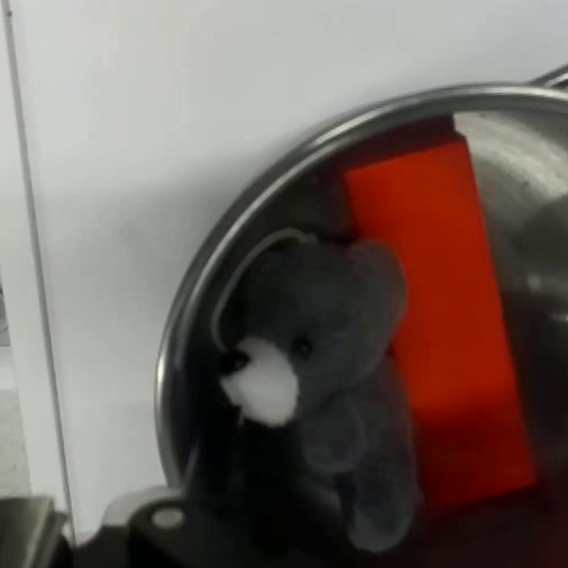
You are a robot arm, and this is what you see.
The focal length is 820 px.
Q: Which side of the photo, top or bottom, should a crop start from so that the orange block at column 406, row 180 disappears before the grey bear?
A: top
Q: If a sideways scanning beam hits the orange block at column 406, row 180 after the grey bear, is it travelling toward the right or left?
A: right
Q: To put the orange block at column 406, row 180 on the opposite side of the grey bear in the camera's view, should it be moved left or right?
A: left
